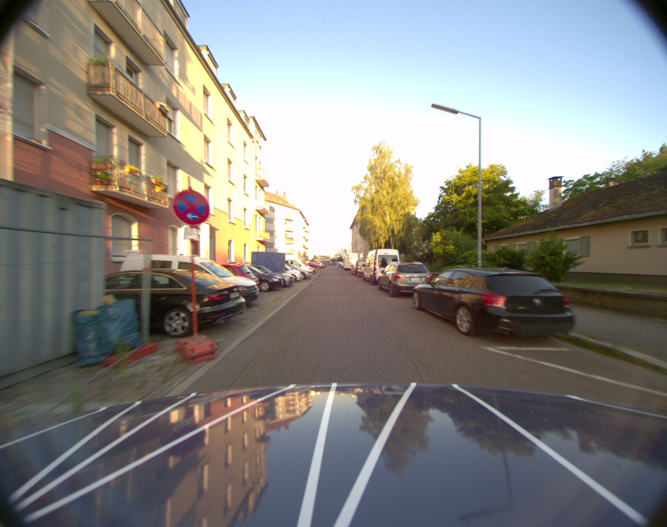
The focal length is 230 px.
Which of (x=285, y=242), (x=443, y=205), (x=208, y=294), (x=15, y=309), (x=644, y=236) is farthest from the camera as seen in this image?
(x=285, y=242)

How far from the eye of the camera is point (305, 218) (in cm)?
7616

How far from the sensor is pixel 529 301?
13.1ft

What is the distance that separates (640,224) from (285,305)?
17.3 meters

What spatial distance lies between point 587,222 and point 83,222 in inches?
824

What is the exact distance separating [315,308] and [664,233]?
16039mm

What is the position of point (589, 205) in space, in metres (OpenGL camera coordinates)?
(16.89, 3.98, -15.56)

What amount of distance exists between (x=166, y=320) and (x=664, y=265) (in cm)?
1910

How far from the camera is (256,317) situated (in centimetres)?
730

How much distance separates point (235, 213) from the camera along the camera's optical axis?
2143cm

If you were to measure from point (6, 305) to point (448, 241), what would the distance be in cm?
2245

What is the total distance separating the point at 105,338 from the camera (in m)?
3.43

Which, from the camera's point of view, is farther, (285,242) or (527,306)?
(285,242)

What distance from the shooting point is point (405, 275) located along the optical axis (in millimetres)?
9789

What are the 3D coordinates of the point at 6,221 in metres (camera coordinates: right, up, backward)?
(-4.05, 0.54, -2.88)

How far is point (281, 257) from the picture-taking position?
17.5 m

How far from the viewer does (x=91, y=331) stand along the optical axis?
11.7 feet

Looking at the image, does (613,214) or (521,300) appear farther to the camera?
(613,214)

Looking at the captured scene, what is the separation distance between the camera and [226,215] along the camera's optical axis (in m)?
19.6

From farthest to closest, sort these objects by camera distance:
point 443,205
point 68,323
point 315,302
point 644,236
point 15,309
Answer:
point 443,205 > point 644,236 > point 315,302 > point 68,323 > point 15,309

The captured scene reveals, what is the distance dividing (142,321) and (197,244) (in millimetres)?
13363

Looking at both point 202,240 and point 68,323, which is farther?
point 202,240

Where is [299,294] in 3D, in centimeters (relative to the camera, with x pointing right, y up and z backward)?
(-195, -157, -1296)
